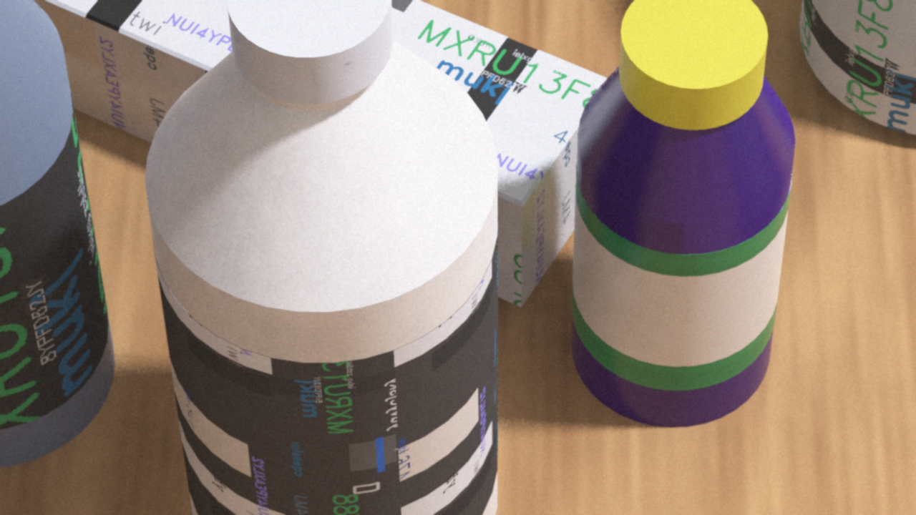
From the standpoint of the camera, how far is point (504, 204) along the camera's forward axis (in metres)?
0.704

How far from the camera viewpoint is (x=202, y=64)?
0.727 metres

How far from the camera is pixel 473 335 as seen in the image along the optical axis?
24.52 inches

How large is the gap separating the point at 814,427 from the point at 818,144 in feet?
0.274

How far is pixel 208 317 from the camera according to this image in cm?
60.3

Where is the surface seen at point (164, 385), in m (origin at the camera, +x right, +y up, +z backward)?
(-0.068, -0.030, -0.720)

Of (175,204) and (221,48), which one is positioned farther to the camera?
(221,48)

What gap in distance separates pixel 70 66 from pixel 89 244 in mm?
89

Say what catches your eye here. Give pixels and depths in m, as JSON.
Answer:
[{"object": "bottle", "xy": [329, 272], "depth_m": 0.586}]

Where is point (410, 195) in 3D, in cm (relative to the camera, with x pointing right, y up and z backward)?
(-0.9, 1.2, -58.7)

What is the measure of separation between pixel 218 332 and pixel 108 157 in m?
0.167

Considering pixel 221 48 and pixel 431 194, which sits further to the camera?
pixel 221 48

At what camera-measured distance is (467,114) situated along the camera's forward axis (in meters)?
0.608

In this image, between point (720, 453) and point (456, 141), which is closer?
point (456, 141)

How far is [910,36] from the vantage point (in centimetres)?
73.0

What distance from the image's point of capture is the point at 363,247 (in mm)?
585

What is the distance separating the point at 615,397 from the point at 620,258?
2.04 inches

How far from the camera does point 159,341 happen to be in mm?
728
